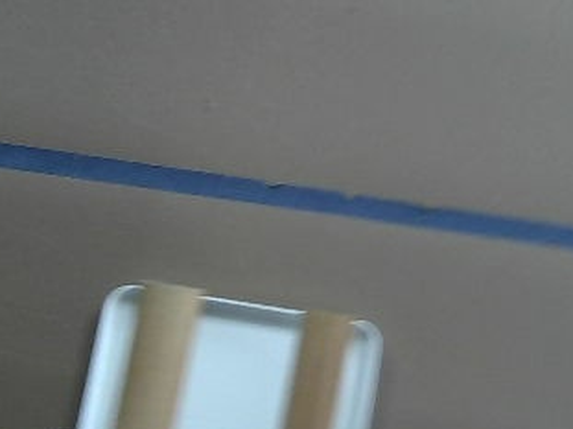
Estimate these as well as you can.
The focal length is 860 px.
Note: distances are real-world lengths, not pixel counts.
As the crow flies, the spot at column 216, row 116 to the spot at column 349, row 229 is 71 mm.
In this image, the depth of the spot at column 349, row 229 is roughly 350 mm.
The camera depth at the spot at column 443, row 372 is 343 mm.
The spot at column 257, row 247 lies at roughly 347 mm from the camera.
